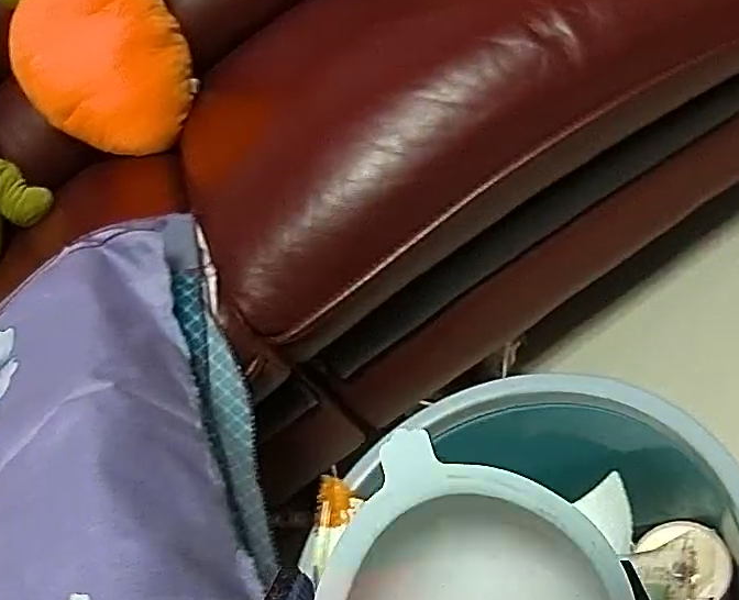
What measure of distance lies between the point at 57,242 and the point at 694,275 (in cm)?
83.0

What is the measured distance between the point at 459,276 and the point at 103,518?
431 mm

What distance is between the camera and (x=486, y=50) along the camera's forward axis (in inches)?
23.05

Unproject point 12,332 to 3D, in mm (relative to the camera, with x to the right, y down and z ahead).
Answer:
(-325, 17, 555)

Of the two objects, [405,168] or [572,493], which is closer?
[572,493]

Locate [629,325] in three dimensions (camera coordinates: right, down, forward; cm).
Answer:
(33.5, 2.7, 83.1)

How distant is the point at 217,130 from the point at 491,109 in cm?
35.9

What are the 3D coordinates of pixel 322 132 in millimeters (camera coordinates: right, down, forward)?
(-46, -160, 632)

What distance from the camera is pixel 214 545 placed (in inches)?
14.14

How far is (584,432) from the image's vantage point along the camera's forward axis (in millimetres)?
330

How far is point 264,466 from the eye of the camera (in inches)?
28.72

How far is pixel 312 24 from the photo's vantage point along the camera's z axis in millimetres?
869

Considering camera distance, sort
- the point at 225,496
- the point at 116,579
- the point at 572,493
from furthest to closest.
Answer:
1. the point at 225,496
2. the point at 572,493
3. the point at 116,579

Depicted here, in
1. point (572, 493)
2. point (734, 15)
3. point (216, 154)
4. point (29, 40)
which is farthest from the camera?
point (29, 40)

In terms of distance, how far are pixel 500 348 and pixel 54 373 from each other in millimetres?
484

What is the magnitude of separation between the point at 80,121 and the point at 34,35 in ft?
0.51

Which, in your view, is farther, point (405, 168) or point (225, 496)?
point (405, 168)

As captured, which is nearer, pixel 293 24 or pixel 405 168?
pixel 405 168

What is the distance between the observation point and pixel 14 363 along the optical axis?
0.52 metres

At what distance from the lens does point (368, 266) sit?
0.59 metres

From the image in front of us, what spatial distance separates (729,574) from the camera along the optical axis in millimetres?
269

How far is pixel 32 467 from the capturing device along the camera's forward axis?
40.0 centimetres

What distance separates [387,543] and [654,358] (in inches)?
29.96
